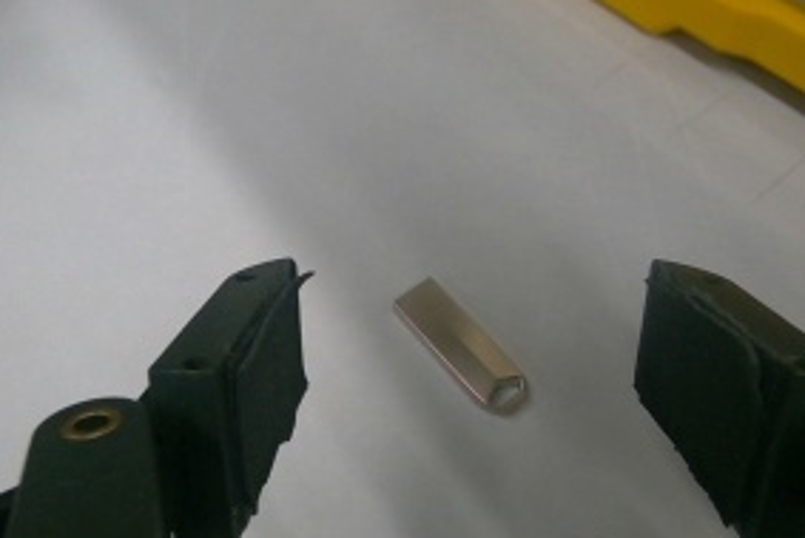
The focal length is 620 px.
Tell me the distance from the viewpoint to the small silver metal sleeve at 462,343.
14.6 cm

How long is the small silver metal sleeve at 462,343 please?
3.8 cm

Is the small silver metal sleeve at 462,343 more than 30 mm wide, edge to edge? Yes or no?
no

